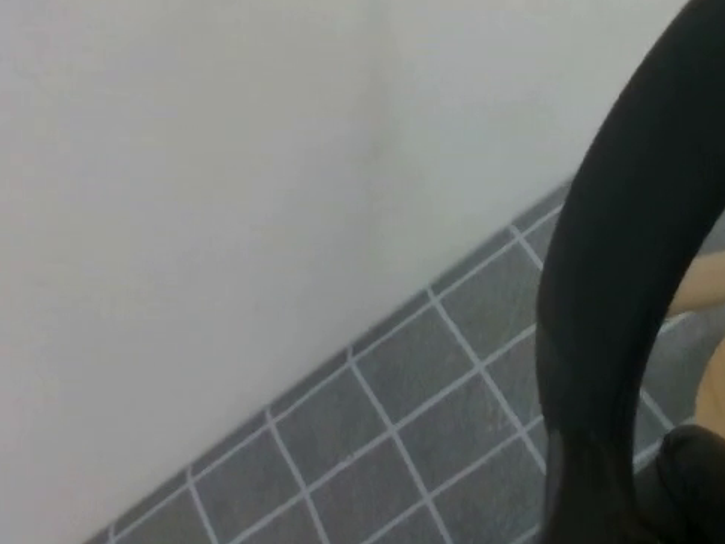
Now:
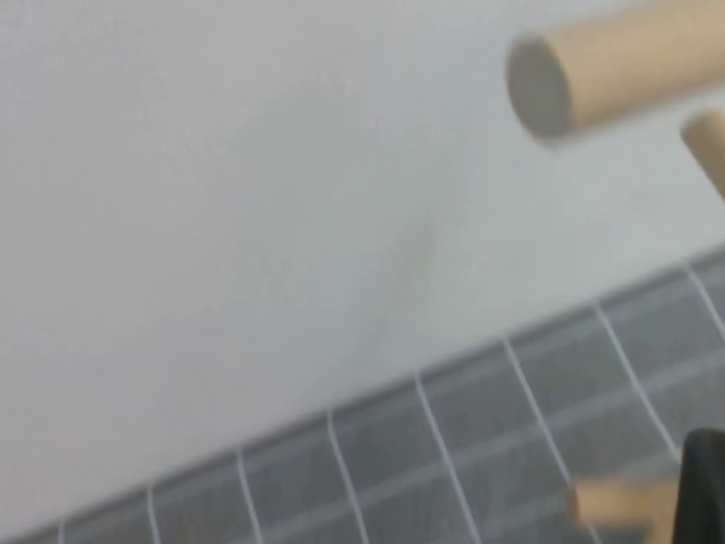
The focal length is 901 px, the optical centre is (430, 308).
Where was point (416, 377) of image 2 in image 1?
[428, 290]
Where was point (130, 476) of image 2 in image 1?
[164, 459]
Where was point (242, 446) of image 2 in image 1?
[269, 404]
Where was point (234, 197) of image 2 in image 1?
[166, 120]
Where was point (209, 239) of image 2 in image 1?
[156, 175]
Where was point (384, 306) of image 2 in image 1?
[368, 215]
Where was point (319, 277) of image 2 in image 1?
[288, 196]
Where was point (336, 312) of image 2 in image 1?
[319, 232]
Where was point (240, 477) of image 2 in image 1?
[273, 434]
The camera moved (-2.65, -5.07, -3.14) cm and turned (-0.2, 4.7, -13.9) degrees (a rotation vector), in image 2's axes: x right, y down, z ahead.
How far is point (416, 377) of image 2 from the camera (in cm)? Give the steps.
In image 1: (428, 290)
Lens distortion: small
With the camera's turn undone = (428, 290) rotated by (0.2, -4.7, 13.9) degrees = (359, 278)
Parallax in y = 278 - 377 = -99 px
Pixels from centre = 278 - 308 = -30 px
Depth = (focal length * move down - pixels from centre * move ahead) / parallax = (901 * (-5.07) - (-30) * (-3.14)) / (-99) = (-4568.07 - 94.2) / (-99) = -4662.27 / (-99) = 47.1 cm
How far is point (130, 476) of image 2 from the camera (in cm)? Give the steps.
In image 1: (164, 459)
Lens distortion: small
With the camera's turn undone = (164, 459) rotated by (0.2, -4.7, 13.9) degrees = (53, 381)
Parallax in y = 381 - 476 = -95 px
Pixels from centre = 381 - 308 = 73 px
Depth = (focal length * move down - pixels from centre * move ahead) / parallax = (901 * (-5.07) - 73 * (-3.14)) / (-95) = (-4568.07 - (-229.22)) / (-95) = -4338.85 / (-95) = 45.7 cm
